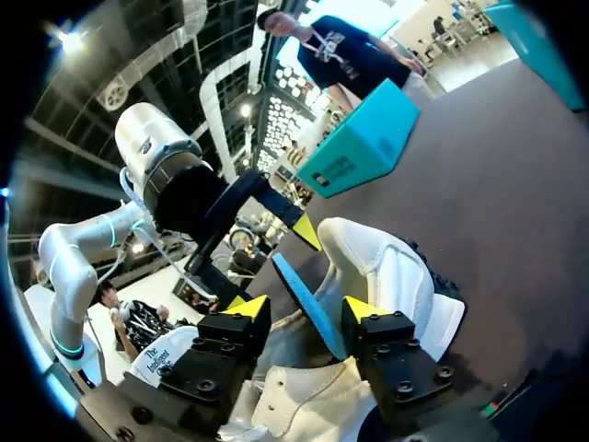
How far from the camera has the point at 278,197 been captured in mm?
193

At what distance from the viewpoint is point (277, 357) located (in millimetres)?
122

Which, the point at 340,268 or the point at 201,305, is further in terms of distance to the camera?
the point at 201,305

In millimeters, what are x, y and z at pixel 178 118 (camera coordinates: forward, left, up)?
(4182, 3881, 3245)

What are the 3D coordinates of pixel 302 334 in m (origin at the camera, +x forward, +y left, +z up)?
(0.130, 0.004, -0.081)

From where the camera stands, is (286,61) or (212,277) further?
(286,61)

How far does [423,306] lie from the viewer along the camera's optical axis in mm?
98

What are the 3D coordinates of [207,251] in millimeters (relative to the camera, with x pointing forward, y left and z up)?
(184, 105, -27)

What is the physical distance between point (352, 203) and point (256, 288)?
476mm

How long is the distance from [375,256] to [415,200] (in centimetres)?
19.7

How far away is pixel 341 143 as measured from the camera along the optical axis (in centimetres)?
39.5

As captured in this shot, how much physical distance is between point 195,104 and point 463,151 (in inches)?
258.03

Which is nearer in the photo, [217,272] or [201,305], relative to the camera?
[217,272]

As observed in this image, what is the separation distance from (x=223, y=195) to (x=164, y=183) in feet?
0.221

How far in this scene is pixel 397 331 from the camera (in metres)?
0.068

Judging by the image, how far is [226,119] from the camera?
18.443ft

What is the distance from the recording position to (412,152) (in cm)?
34.6

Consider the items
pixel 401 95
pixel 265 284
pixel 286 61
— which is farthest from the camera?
pixel 286 61

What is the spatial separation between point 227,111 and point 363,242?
281.54 inches

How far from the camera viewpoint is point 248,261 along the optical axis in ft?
8.646

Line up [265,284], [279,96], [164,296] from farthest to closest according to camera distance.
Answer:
1. [279,96]
2. [164,296]
3. [265,284]

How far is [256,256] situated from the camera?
108.96 inches

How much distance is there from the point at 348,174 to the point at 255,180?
349mm
